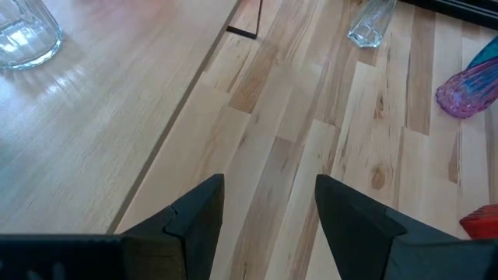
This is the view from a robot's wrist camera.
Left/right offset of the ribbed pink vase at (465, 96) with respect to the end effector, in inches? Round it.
It comes to 13 inches to the right.
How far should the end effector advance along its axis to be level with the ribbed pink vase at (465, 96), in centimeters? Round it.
About 29 centimeters, forward only.
